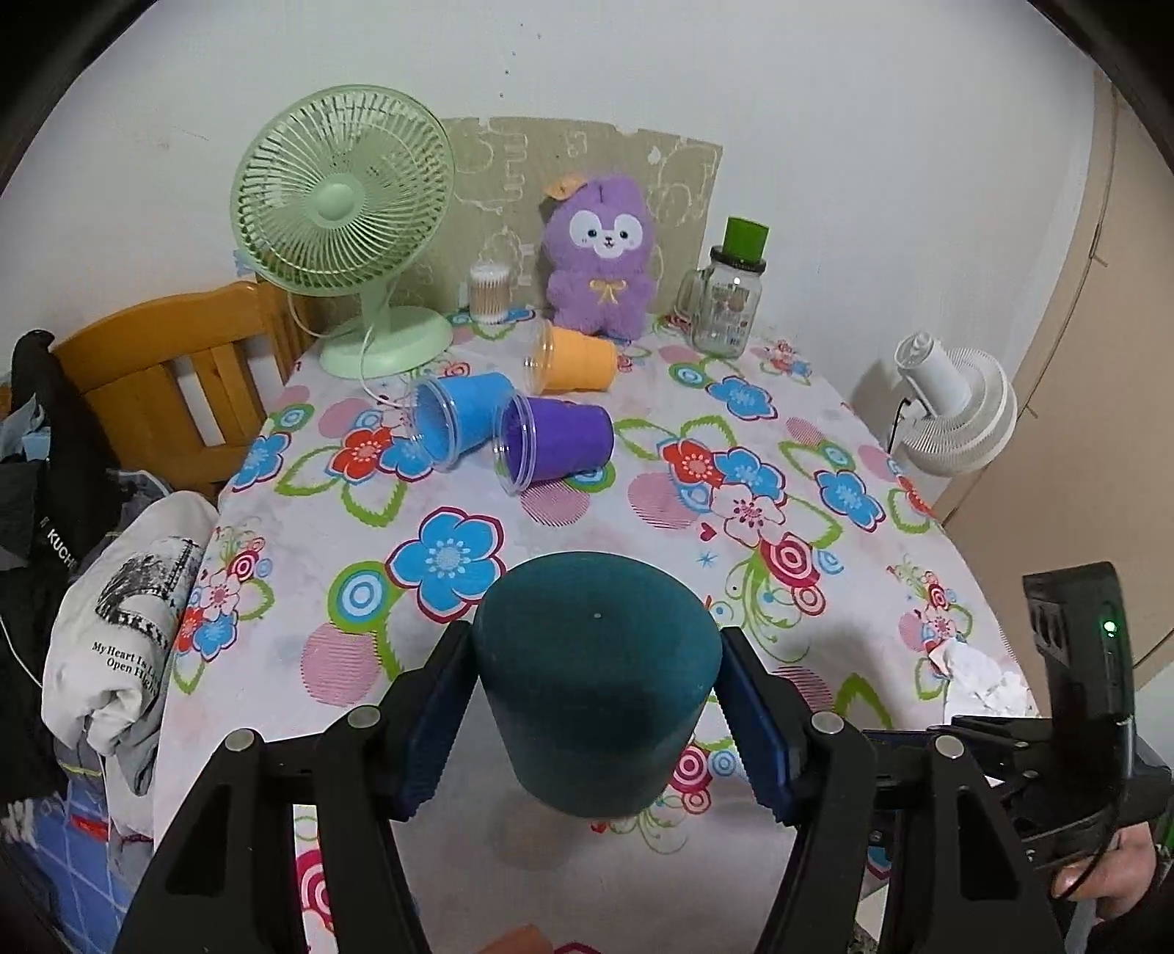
To tow the fan located at (x=963, y=389) closer to the centre of the photo, which side of it should the rope be tied to, left or right?
A. right
B. left
B. left
To grab the fan located at (x=963, y=389), should the gripper move toward the left or right side of the image?
A. right
B. left
A. right
